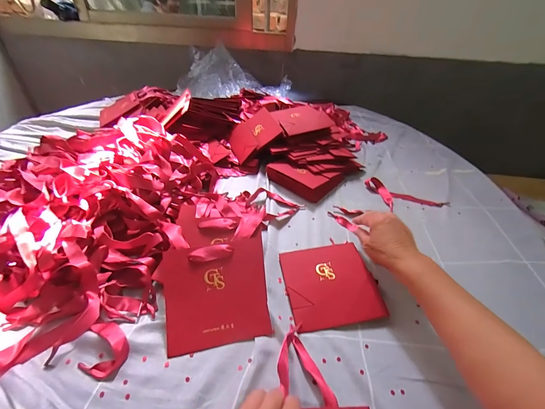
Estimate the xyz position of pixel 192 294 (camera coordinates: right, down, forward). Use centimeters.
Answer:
(-11.3, 12.6, 37.4)

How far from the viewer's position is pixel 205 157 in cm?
65.6

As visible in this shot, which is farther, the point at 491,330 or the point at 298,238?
the point at 298,238

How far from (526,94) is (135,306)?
4.908 feet

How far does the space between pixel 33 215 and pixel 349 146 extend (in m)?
0.78

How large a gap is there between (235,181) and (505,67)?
48.04 inches

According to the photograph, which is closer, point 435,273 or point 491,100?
point 435,273

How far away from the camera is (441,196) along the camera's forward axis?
2.153ft

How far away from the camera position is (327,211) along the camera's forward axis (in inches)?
23.08

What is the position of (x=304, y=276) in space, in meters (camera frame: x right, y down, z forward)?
(0.052, 0.119, 0.441)

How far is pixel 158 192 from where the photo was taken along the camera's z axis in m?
0.50

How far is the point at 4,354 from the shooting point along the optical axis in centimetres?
32.2

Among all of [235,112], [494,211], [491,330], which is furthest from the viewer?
[235,112]

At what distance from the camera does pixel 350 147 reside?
83.5 cm

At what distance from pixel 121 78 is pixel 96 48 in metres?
0.17

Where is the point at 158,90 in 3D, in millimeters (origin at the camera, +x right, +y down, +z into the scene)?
(-411, -411, 962)

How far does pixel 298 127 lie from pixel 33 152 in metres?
0.57

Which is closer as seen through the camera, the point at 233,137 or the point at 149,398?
the point at 149,398

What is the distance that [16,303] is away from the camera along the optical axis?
382 mm

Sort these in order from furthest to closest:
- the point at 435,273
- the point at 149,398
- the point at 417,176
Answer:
the point at 417,176, the point at 435,273, the point at 149,398

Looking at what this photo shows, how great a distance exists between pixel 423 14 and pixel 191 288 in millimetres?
1506

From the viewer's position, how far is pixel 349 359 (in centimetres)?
35.3

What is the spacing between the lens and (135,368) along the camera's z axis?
33.1 cm
